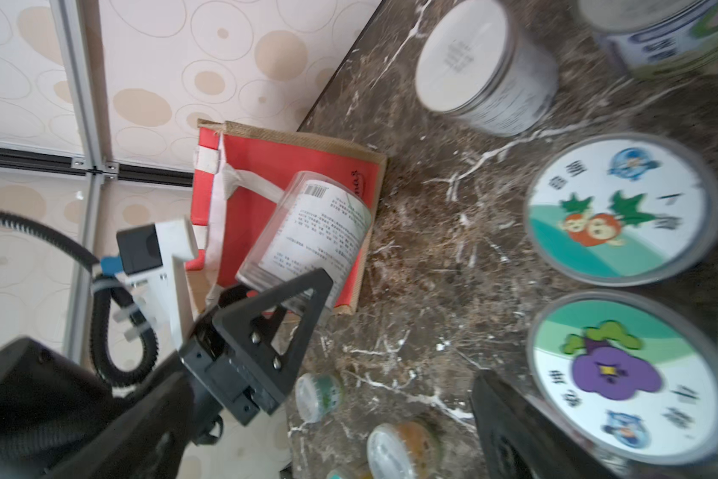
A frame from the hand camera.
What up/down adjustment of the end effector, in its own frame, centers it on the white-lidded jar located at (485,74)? 8.5 centimetres up
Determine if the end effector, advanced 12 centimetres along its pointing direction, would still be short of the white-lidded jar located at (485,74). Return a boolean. True
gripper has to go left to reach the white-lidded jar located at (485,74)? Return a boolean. False
